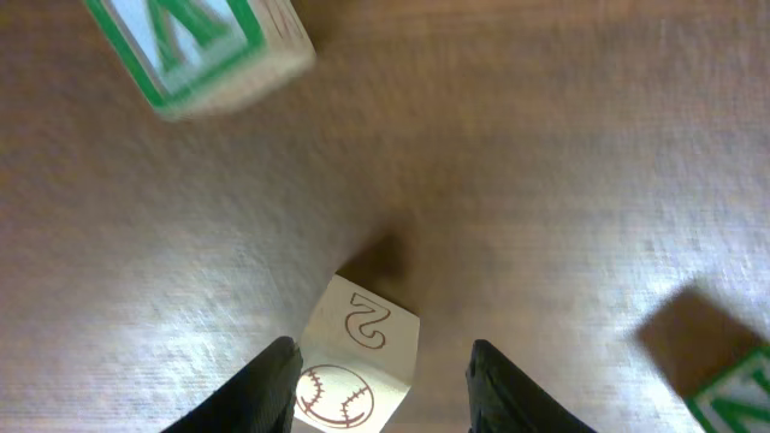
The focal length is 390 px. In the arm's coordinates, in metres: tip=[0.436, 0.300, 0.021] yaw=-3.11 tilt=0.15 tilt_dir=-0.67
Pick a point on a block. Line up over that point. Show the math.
Block: at (209, 52)
Where the gripper would land: (382, 348)
Gap right in the image ≈ -0.034 m
Gap up in the image ≈ 0.069 m
Image right, in the arm's axes = (cos(yaw), sin(yaw)) = (cos(-3.11), sin(-3.11)) = (-1.000, -0.032)
Image up, in the arm's axes = (-sin(yaw), cos(yaw)) = (0.032, -1.000)
Move = gap right * image right + gap up * image up = -0.034 * (-1.000, -0.032) + 0.069 * (0.032, -1.000) = (0.036, -0.068) m
Target = tip + move = (0.436, 0.300) + (0.036, -0.068) = (0.472, 0.232) m
Distance to move = sqrt(0.036^2 + (-0.068)^2) = 0.077 m
Already lined up (within 0.02 m)? 0.077 >= 0.02, so no
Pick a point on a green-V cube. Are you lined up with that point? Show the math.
Green-V cube: at (728, 404)
Where the gripper would land: (382, 348)
Gap right in the image ≈ 0.100 m
Gap up in the image ≈ -0.025 m
Image right, in the arm's axes = (cos(yaw), sin(yaw)) = (cos(-3.11), sin(-3.11)) = (-1.000, -0.032)
Image up, in the arm's axes = (-sin(yaw), cos(yaw)) = (0.032, -1.000)
Move = gap right * image right + gap up * image up = 0.100 * (-1.000, -0.032) + (-0.025) * (0.032, -1.000) = (-0.101, 0.022) m
Target = tip + move = (0.436, 0.300) + (-0.101, 0.022) = (0.335, 0.322) m
Distance to move = sqrt((-0.101)^2 + 0.022^2) = 0.103 m
Lined up (within 0.02 m)? 0.103 >= 0.02, so no
